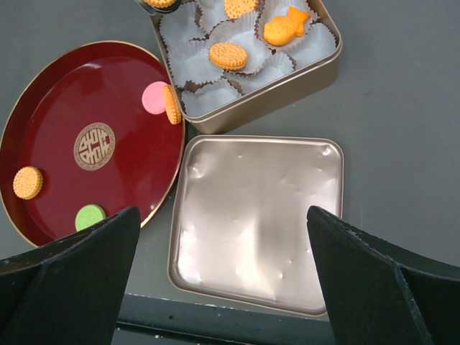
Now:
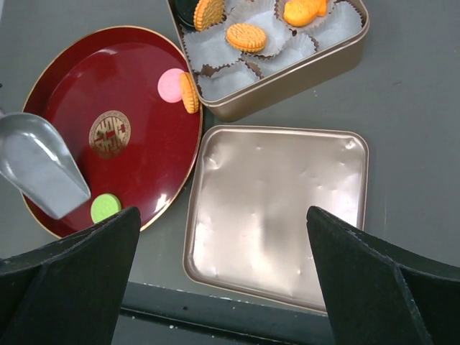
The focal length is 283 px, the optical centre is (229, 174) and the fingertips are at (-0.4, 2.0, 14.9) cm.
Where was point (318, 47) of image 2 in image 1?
[296, 65]
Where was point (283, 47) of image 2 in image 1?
[263, 65]
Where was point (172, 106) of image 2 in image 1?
[155, 118]
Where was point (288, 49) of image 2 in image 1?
[268, 67]
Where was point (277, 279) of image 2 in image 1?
[260, 284]
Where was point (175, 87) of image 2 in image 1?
[159, 99]
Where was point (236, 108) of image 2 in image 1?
[218, 123]
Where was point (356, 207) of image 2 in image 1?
[334, 211]
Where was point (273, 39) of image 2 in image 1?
[254, 57]
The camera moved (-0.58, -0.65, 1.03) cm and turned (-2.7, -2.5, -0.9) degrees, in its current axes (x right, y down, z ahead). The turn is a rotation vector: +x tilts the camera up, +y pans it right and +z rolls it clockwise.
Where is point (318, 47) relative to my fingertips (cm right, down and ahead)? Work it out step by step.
In image 1: (296, 65)
Lens distortion: small
Corrected for the turn = (296, 65) rotated by (2.7, 2.5, 0.9) degrees = (313, 49)
Disparity in x = 313 − 318 = -5 px, too small to triangulate
Depth ≈ 29.4 cm
Right of the camera ≈ 9.3 cm
Down from the camera ≈ -13.4 cm
From the fingertips = (right, down, depth) − fingertips = (9.3, -13.4, 29.4) − (-0.4, 2.0, 14.9) = (9.7, -15.4, 14.5) cm
Would the fingertips close on that exact spot? no
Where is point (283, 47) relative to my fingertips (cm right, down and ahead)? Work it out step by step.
In image 1: (263, 65)
Lens distortion: small
Corrected for the turn = (263, 65) rotated by (2.7, 2.5, 0.9) degrees = (278, 49)
Disparity in x = 278 − 283 = -5 px, too small to triangulate
Depth ≈ 31.2 cm
Right of the camera ≈ 6.0 cm
Down from the camera ≈ -14.2 cm
From the fingertips = (right, down, depth) − fingertips = (6.0, -14.2, 31.2) − (-0.4, 2.0, 14.9) = (6.4, -16.2, 16.3) cm
Would the fingertips close on that exact spot? no
